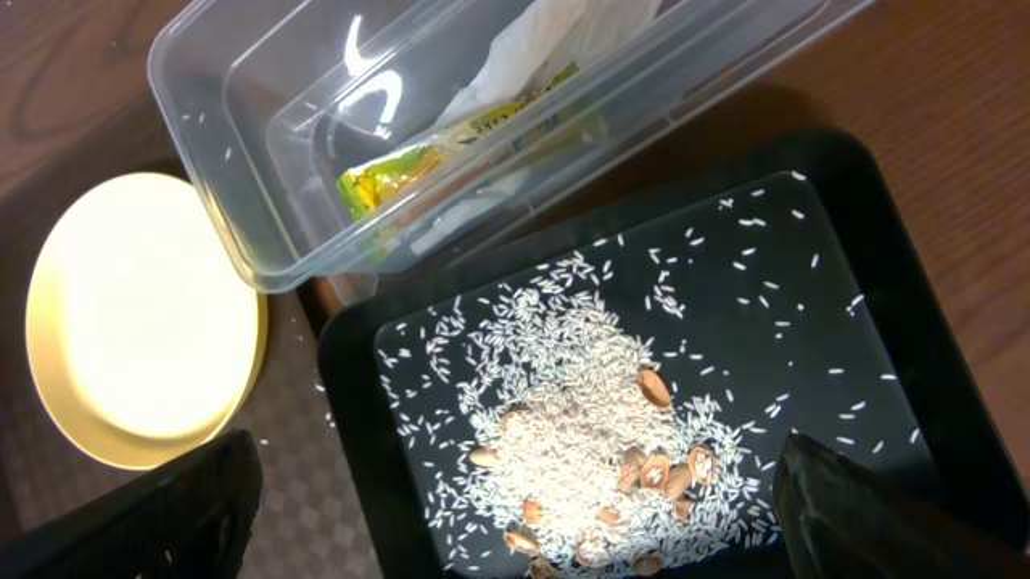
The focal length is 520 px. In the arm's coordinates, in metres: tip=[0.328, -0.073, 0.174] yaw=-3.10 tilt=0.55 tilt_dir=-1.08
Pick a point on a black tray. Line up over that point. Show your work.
Black tray: pixel (824, 155)
Where the gripper would land: (601, 375)
Error right in the picture ~ 0.099 m
Error up in the picture ~ 0.101 m
Picture right, in the arm's axes = (cos(yaw), sin(yaw)) = (cos(-3.10), sin(-3.10)) = (-0.999, -0.042)
Picture up, in the arm's axes = (-sin(yaw), cos(yaw)) = (0.042, -0.999)
Move = error right * picture right + error up * picture up = 0.099 * (-0.999, -0.042) + 0.101 * (0.042, -0.999) = (-0.095, -0.105) m
Target = tip + move = (0.328, -0.073) + (-0.095, -0.105) = (0.233, -0.178) m
Length of the move = sqrt((-0.095)**2 + (-0.105)**2) = 0.142 m
Lined up to begin with (within 0.02 m)? 0.142 >= 0.02, so no
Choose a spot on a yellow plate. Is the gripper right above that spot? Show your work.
Yellow plate: pixel (145, 312)
Where the gripper would land: (601, 375)
Error right in the picture ~ -0.299 m
Error up in the picture ~ 0.031 m
Picture right, in the arm's axes = (cos(yaw), sin(yaw)) = (cos(-3.10), sin(-3.10)) = (-0.999, -0.042)
Picture up, in the arm's axes = (-sin(yaw), cos(yaw)) = (0.042, -0.999)
Move = error right * picture right + error up * picture up = -0.299 * (-0.999, -0.042) + 0.031 * (0.042, -0.999) = (0.300, -0.018) m
Target = tip + move = (0.328, -0.073) + (0.300, -0.018) = (0.628, -0.091) m
Length of the move = sqrt(0.300**2 + (-0.018)**2) = 0.301 m
Lined up (within 0.02 m)? 0.301 >= 0.02, so no
